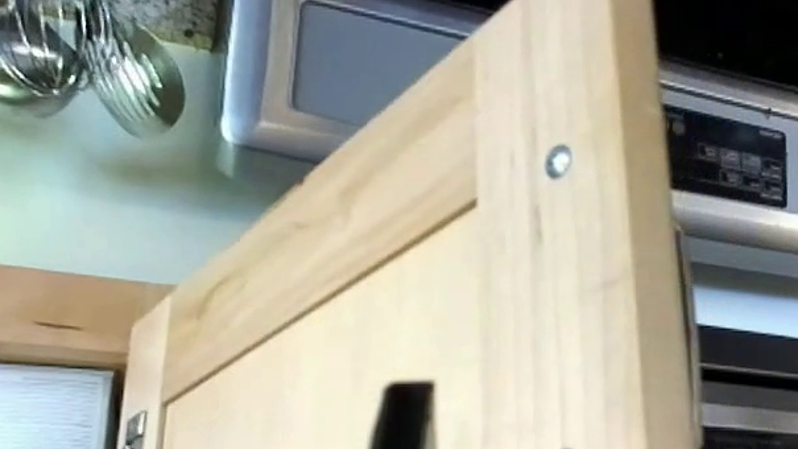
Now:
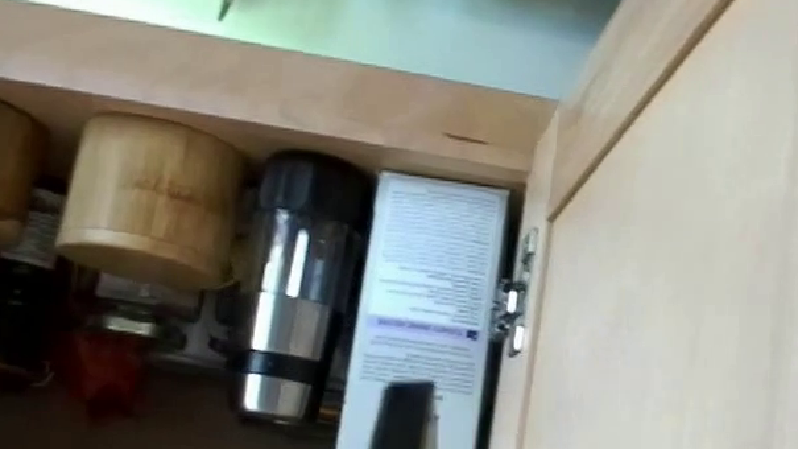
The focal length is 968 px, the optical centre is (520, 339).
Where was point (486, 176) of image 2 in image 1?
[85, 360]
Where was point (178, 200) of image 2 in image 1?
out of view
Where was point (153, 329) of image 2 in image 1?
out of view
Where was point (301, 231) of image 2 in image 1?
out of view
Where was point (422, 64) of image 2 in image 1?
[33, 242]
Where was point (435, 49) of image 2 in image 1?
[47, 227]
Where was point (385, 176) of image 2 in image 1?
out of view
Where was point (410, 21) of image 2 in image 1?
[17, 201]
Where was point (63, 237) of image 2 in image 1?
out of view
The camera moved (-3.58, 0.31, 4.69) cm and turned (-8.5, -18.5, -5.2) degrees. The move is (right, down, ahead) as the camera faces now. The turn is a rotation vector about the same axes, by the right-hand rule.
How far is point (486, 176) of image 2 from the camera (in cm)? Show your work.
Same point in image 1: (85, 360)
Lens distortion: small
With the camera's turn undone = (85, 360) rotated by (8.5, 18.5, 5.2) degrees = (427, 196)
Parallax in x = 427 - 486 = -59 px
Pixels from centre = 427 - 520 = -93 px
Depth = (focal length * move right - pixels from centre * move ahead) / parallax = (968 * (-3.58) - (-93) * 4.69) / (-59) = (-3465.44 - (-436.17)) / (-59) = -3029.27 / (-59) = 51.3 cm
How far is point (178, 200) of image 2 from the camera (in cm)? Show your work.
Same point in image 1: out of view, so can't triangulate
Depth by eye ≈ 50.7 cm
